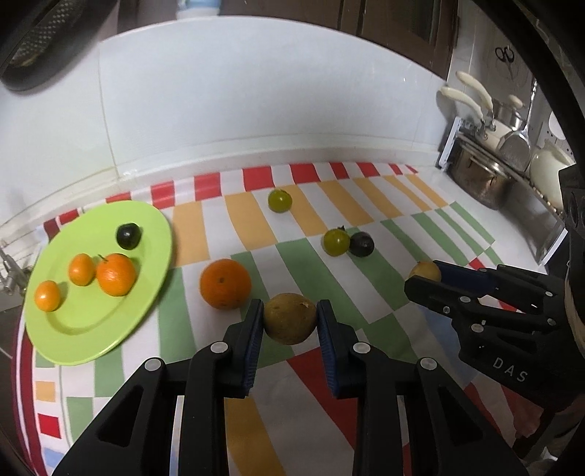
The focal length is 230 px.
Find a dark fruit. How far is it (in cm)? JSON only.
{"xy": [361, 244], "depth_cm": 21.9}
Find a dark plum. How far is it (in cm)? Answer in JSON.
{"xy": [128, 235], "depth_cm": 18.9}
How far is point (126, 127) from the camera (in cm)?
20.0
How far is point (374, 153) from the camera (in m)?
0.388
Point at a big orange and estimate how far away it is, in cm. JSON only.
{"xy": [225, 283], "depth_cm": 15.8}
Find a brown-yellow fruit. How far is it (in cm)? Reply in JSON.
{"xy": [290, 318], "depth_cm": 10.2}
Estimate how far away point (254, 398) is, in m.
0.128
